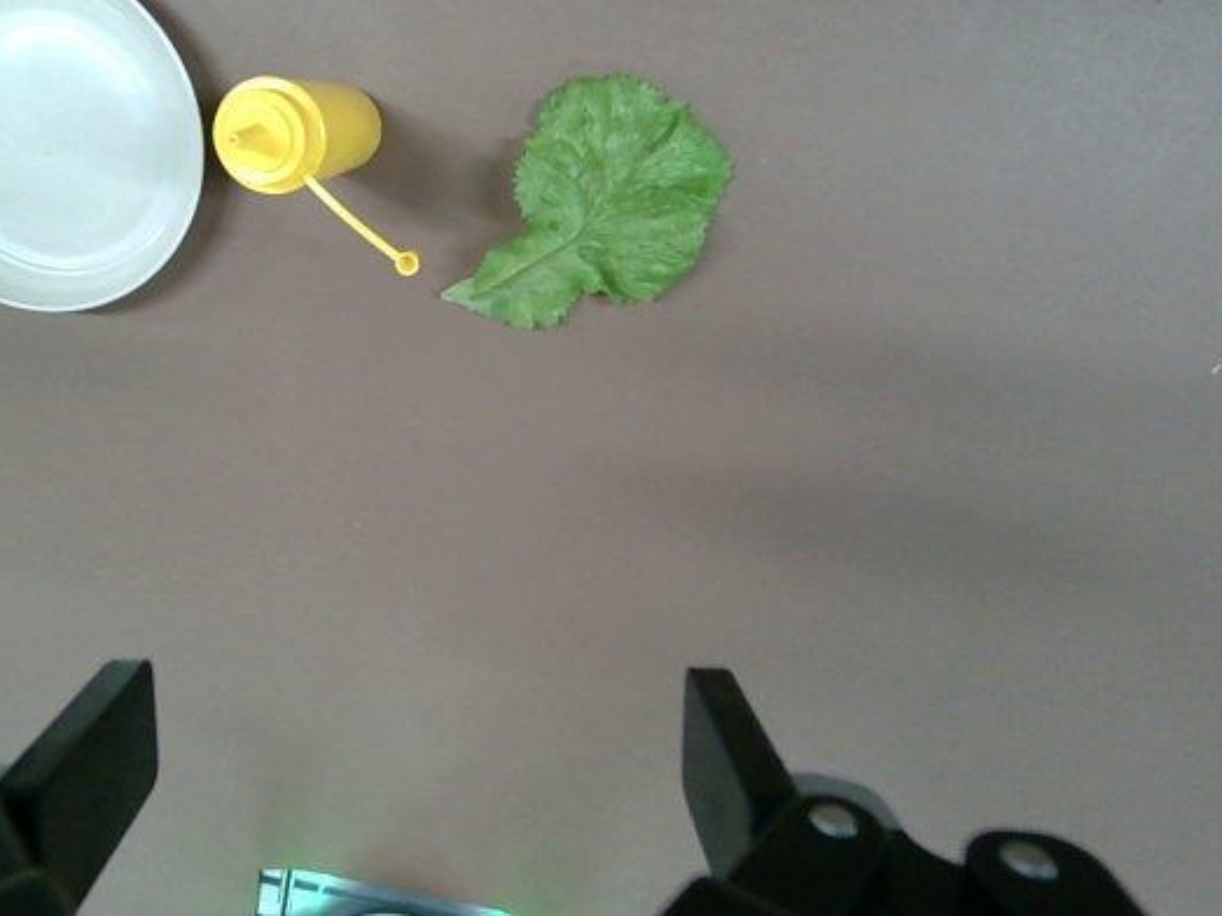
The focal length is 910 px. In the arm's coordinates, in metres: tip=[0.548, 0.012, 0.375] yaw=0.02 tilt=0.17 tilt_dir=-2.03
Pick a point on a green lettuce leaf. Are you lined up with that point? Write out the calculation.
Green lettuce leaf: pixel (606, 197)
Spot straight below the gripper: (510, 296)
Offset right in the picture ~ 0.053 m
Offset up in the picture ~ 0.057 m
Picture right, in the arm's axes = (cos(yaw), sin(yaw)) = (cos(0.02), sin(0.02)) = (1.000, 0.020)
Picture up, in the arm's axes = (-sin(yaw), cos(yaw)) = (-0.020, 1.000)
Move = offset right * picture right + offset up * picture up = 0.053 * (1.000, 0.020) + 0.057 * (-0.020, 1.000) = (0.052, 0.058) m
Target = tip + move = (0.548, 0.012) + (0.052, 0.058) = (0.600, 0.070) m
Length of the move = sqrt(0.052**2 + 0.058**2) = 0.078 m
Lined up (within 0.02 m)? 0.078 >= 0.02, so no
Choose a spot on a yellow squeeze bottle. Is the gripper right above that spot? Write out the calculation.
Yellow squeeze bottle: pixel (290, 134)
Spot straight below the gripper: (510, 296)
Offset right in the picture ~ -0.082 m
Offset up in the picture ~ 0.095 m
Picture right, in the arm's axes = (cos(yaw), sin(yaw)) = (cos(0.02), sin(0.02)) = (1.000, 0.020)
Picture up, in the arm's axes = (-sin(yaw), cos(yaw)) = (-0.020, 1.000)
Move = offset right * picture right + offset up * picture up = -0.082 * (1.000, 0.020) + 0.095 * (-0.020, 1.000) = (-0.084, 0.093) m
Target = tip + move = (0.548, 0.012) + (-0.084, 0.093) = (0.464, 0.105) m
Length of the move = sqrt((-0.084)**2 + 0.093**2) = 0.125 m
Lined up (within 0.02 m)? 0.125 >= 0.02, so no
